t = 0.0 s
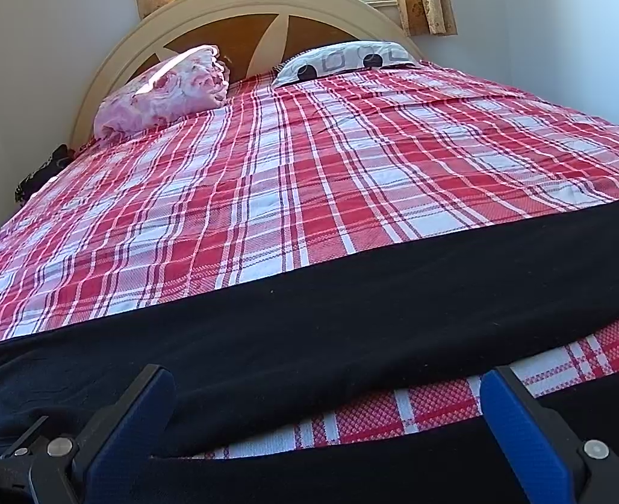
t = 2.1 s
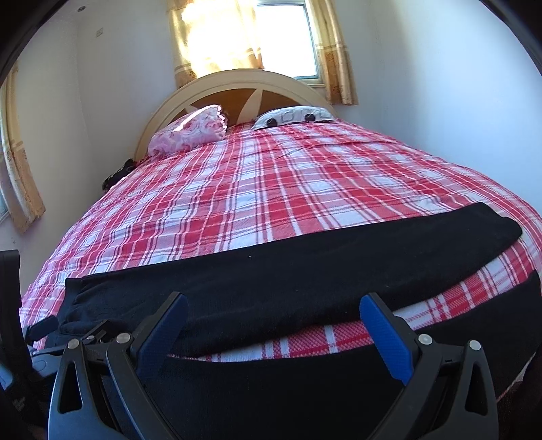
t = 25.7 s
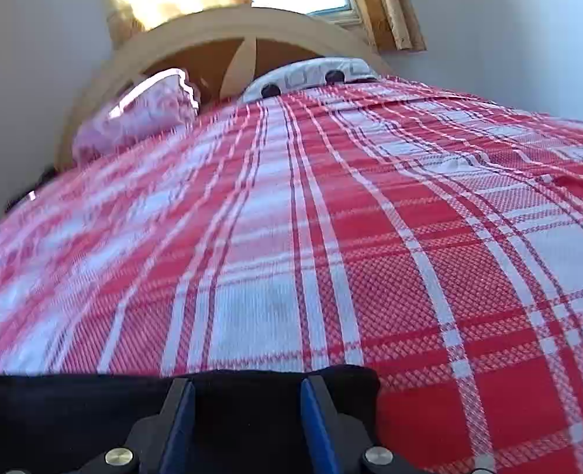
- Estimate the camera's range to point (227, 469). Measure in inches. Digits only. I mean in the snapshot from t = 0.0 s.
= 6.5
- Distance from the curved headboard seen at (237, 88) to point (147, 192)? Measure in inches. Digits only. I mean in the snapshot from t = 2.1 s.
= 49.1
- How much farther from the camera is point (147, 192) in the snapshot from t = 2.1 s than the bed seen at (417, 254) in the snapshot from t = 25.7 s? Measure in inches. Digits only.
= 16.5
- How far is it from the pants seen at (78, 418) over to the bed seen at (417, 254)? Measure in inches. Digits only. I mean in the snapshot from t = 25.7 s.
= 7.0
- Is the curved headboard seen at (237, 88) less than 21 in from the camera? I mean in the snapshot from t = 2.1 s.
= no
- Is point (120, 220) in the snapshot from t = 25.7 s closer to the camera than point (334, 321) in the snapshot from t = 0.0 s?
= no
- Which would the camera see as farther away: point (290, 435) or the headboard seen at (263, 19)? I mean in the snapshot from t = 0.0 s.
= headboard seen at (263, 19)
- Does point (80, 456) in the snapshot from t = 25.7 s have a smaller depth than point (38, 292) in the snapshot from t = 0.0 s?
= yes
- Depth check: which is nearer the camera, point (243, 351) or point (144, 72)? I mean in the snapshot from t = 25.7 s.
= point (243, 351)
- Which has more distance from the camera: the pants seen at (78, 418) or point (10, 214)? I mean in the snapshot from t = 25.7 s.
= point (10, 214)
